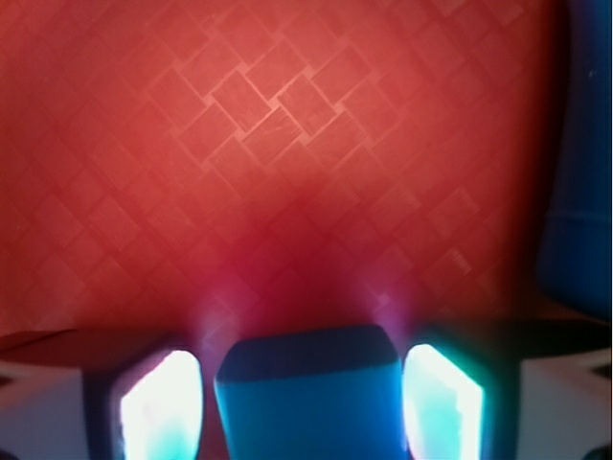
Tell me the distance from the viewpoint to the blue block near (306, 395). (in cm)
In camera coordinates, the blue block near (306, 395) has a depth of 5.5 cm.

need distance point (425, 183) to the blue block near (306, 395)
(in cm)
The blue block near (306, 395) lies at a distance from point (425, 183) of about 4.8 cm.

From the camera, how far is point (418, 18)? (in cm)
From the viewpoint of this photo, point (418, 18) is 6.1 cm away.

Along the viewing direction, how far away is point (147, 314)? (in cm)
Point (147, 314) sits 6.8 cm from the camera.

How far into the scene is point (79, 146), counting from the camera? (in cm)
Relative to the camera, point (79, 146) sits at a depth of 6.2 cm.

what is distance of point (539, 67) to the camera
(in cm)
The scene depth at point (539, 67) is 6.4 cm.

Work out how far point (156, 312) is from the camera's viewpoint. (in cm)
Point (156, 312) lies at roughly 6.9 cm from the camera.

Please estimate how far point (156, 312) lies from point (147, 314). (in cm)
In the real scene, point (156, 312) and point (147, 314) are separated by 0.2 cm, point to point.

